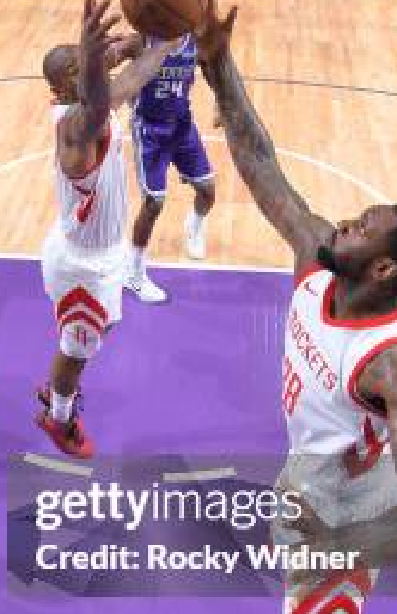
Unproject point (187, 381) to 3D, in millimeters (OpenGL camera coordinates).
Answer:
(-54, -348, -4646)

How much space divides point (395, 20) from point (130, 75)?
5.82m

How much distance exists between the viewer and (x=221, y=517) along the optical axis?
4.05 metres

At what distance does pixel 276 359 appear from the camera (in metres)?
4.82

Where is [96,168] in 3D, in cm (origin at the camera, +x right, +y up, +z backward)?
(-38, 52, -363)

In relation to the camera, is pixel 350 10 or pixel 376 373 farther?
pixel 350 10

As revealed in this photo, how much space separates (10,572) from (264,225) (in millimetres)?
2863

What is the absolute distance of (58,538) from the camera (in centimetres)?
399

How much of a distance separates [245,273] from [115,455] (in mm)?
1614

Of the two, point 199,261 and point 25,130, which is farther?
point 25,130

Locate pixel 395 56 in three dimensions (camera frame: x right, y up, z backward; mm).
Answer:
(1636, 2094, -8252)

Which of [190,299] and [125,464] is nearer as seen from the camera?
[125,464]

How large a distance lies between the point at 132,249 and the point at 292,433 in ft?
8.38

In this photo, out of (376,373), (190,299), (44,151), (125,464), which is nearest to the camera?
(376,373)

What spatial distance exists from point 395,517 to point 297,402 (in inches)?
19.4

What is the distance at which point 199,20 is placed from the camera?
3.09 metres

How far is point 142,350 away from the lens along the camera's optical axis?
191 inches

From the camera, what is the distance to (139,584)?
3.79 meters

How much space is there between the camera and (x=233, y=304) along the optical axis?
5192 millimetres

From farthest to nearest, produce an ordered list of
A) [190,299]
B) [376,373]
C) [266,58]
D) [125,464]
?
[266,58]
[190,299]
[125,464]
[376,373]

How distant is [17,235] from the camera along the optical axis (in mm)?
5750

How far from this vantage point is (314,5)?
30.4 ft

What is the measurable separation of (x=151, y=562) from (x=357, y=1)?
697cm
